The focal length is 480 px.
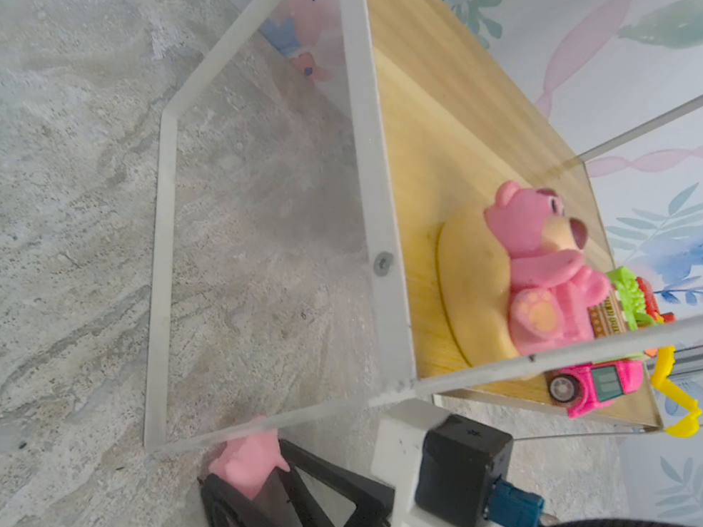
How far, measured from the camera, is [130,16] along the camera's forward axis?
0.32 meters

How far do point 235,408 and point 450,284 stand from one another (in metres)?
0.17

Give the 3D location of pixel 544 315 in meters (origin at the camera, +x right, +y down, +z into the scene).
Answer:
(0.055, 0.015, 0.149)

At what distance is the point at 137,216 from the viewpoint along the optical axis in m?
0.27

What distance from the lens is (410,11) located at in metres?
0.23

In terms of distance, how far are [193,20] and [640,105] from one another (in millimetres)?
433

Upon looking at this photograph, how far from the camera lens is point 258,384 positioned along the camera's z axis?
0.974ft

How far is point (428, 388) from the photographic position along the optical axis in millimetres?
134

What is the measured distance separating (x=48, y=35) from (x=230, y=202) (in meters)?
0.14

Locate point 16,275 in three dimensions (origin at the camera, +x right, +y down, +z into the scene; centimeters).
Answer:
(-15.9, 0.5, 20.7)

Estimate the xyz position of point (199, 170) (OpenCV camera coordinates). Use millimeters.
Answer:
(-105, -58, 320)

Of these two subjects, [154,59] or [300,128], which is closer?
[154,59]

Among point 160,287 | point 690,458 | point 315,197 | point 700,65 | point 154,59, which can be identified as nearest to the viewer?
point 160,287

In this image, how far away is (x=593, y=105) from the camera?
53.0 centimetres

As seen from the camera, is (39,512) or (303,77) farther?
(303,77)

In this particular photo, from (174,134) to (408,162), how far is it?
195mm

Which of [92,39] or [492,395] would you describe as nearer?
[492,395]

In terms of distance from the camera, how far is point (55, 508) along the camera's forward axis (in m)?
0.19

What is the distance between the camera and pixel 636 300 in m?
0.26

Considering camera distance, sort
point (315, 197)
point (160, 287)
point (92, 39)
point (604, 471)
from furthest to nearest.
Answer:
point (604, 471) → point (315, 197) → point (92, 39) → point (160, 287)

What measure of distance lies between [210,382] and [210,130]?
17.2 centimetres

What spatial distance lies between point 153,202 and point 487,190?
0.617ft

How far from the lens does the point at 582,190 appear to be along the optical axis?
394 millimetres
